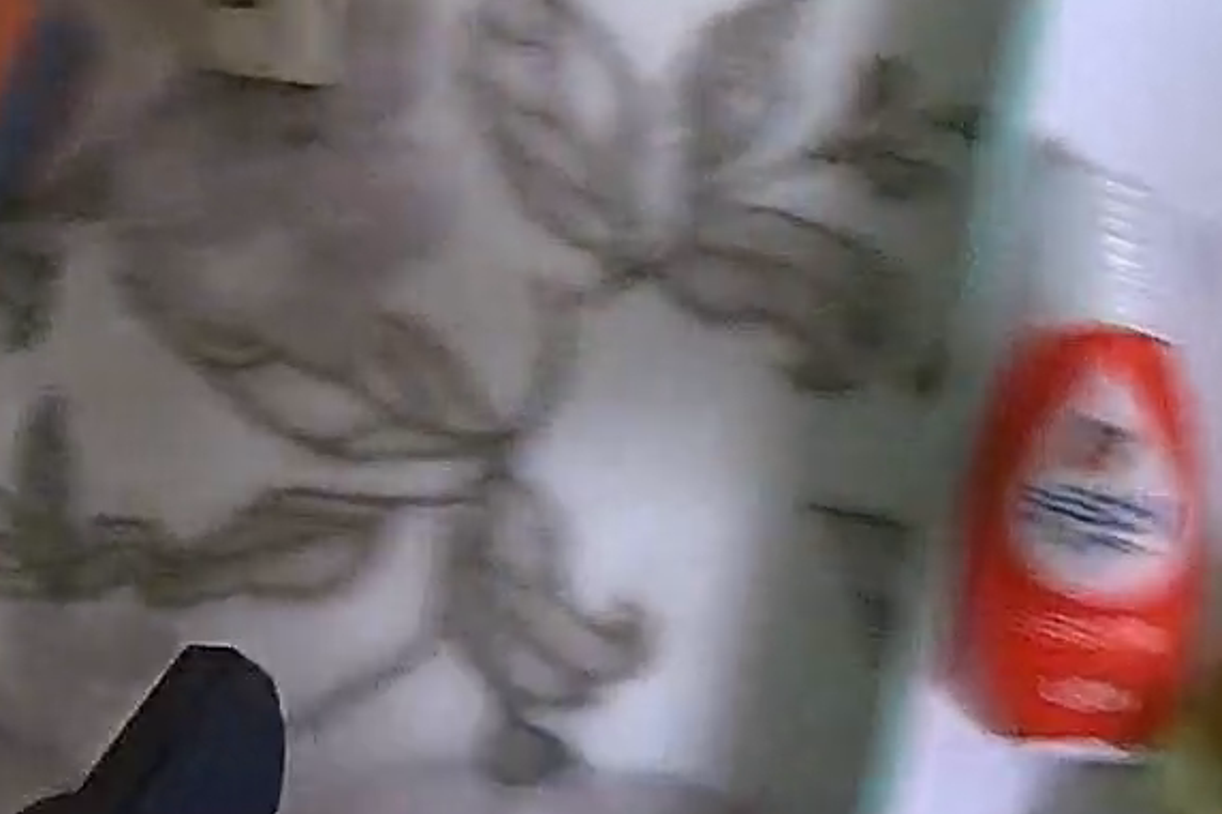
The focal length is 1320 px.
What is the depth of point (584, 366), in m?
0.178
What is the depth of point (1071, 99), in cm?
19.0
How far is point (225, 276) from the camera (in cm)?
17.9
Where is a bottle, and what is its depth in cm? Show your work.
Pixel: (1084, 541)
Endpoints: (978, 440), (1201, 468)
Apparent span = sqrt((1201 - 978)**2 + (468 - 440)**2) = 225 px
Physical span ~ 2.8 cm
Depth = focal length * physical span / apparent span = 1320 * 2.8 / 225 = 16.4 cm
